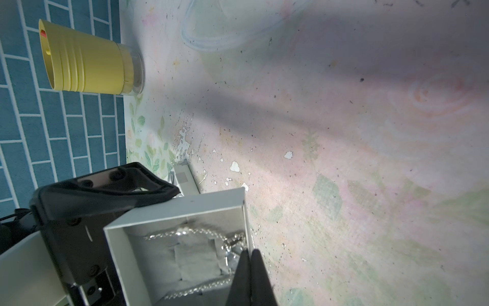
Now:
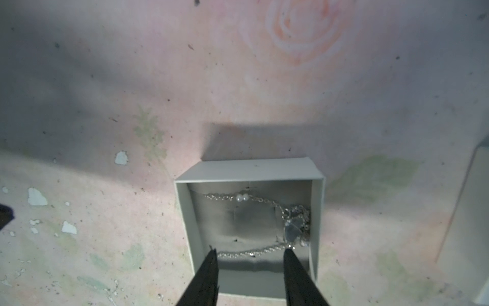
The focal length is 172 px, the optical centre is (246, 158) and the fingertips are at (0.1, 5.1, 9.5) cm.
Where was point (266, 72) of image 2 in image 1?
[402, 119]
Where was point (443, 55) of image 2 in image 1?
out of view
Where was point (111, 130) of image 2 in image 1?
[287, 139]
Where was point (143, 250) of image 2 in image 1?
[283, 211]
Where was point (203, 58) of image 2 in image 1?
[358, 108]
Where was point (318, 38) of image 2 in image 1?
[450, 103]
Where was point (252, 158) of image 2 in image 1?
[377, 171]
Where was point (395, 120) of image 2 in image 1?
out of view
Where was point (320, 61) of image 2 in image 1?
[449, 116]
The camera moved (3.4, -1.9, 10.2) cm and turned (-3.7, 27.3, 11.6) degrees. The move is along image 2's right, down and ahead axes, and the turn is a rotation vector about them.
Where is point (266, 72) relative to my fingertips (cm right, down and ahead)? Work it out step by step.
In image 1: (402, 119)
Lens distortion: small
Corrected for the turn = (402, 119) rotated by (3.7, -27.3, -11.6) degrees = (285, 100)
Shift in y = 100 - 72 = 28 px
Pixels from centre = 100 - 158 = -58 px
Depth = (focal length * move down - pixels from centre * move ahead) / shift = (172 * (-1.9) - (-58) * 10.2) / 28 = (-326.8 - (-591.6)) / 28 = 264.8 / 28 = 9.5 cm
Right of the camera: about 1.1 cm
Down from the camera: about -4.4 cm
Offset = (right, down, depth) - fingertips = (1.1, -4.4, 9.5) - (0.1, 5.1, 9.5) = (1.0, -9.5, 0.0) cm
Would the fingertips close on that exact spot? no
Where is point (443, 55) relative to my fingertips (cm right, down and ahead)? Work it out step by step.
In image 1: out of view, so can't triangulate
Depth: about 8.3 cm
Right of the camera: about 9.5 cm
Down from the camera: about -4.6 cm
Offset = (right, down, depth) - fingertips = (9.5, -4.6, 8.3) - (0.1, 5.1, 9.5) = (9.4, -9.7, -1.2) cm
Would the fingertips close on that exact spot? no
